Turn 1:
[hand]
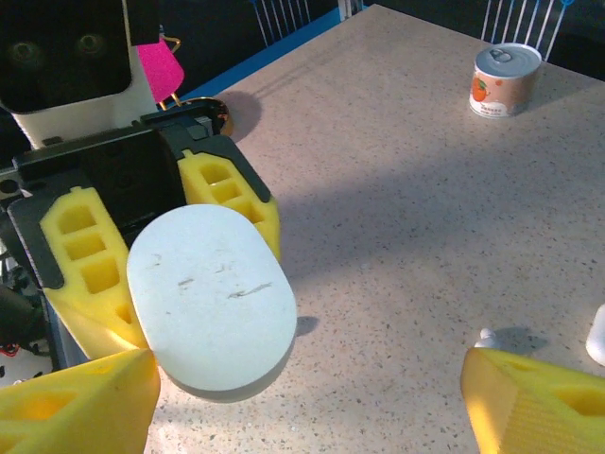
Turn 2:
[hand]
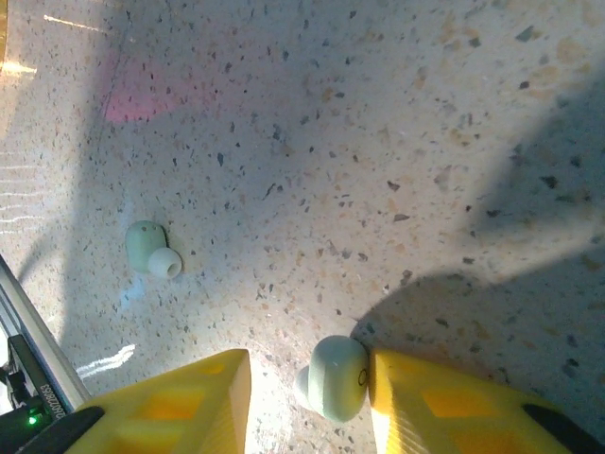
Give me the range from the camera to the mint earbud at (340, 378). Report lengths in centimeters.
8.9 cm
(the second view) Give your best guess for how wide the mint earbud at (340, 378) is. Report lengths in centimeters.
1.6 cm
